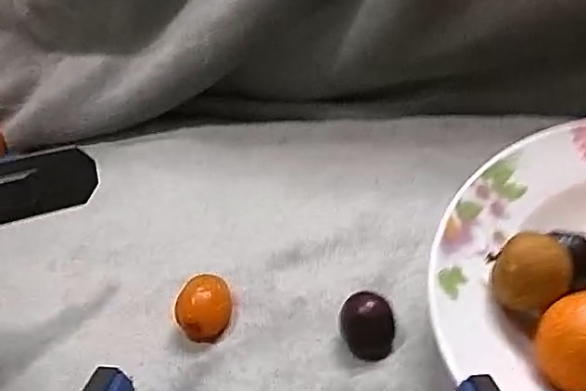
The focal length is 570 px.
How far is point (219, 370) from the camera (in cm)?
22.4
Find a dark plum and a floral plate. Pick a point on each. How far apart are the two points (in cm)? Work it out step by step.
Dark plum: pixel (367, 323), depth ~ 20.3 cm
Floral plate: pixel (553, 181), depth ~ 22.2 cm
Offset in the image plane ~ 9.9 cm
Depth offset = 22.2 - 20.3 = 1.9 cm
Straight-line distance = sqrt(offset in the image plane**2 + depth offset**2) = sqrt(9.9**2 + 1.9**2) = 10.1 cm
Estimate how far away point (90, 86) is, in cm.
38.6
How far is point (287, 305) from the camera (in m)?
0.241
